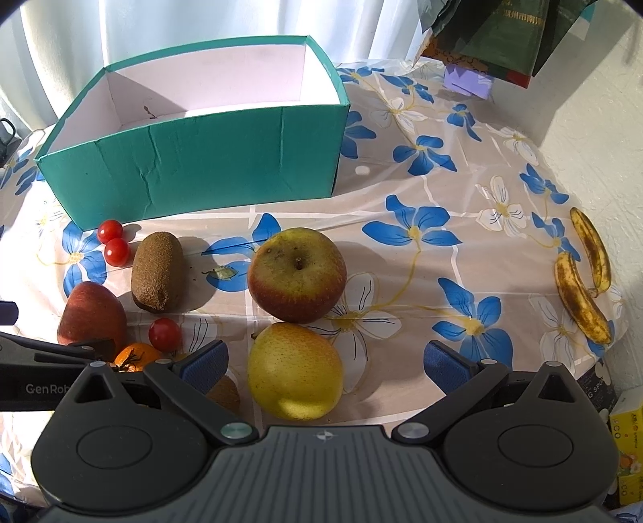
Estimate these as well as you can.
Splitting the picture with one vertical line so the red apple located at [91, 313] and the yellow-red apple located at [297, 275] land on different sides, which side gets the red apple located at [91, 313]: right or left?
Left.

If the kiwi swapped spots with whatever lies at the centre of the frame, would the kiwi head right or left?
Right.

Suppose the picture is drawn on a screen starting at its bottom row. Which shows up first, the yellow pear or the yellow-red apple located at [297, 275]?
The yellow pear.

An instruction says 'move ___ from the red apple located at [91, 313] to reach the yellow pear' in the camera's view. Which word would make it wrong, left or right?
Left.

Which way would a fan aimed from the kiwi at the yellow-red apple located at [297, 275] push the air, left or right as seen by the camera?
Right.

